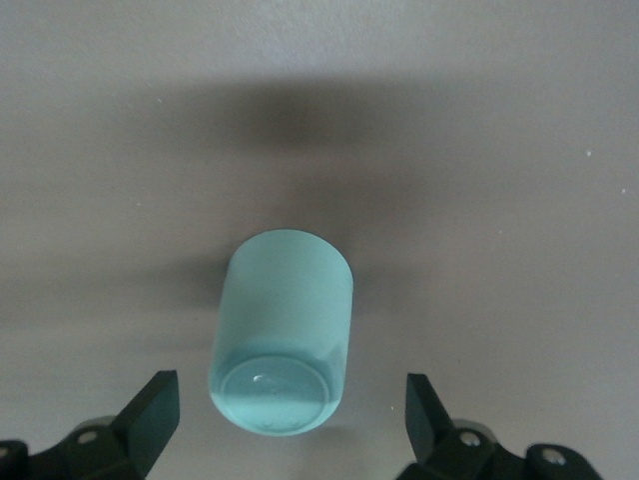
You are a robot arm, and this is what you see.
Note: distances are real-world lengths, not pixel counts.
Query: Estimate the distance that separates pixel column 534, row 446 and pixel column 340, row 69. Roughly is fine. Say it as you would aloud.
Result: Sixteen centimetres
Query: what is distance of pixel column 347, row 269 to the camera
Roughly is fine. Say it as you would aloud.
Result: Twenty-two centimetres
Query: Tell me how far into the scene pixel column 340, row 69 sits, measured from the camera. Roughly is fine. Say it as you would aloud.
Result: Eighteen centimetres
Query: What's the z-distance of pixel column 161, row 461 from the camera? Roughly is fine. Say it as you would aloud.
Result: Thirty centimetres
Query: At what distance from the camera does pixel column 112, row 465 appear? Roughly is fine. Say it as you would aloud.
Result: Nine centimetres
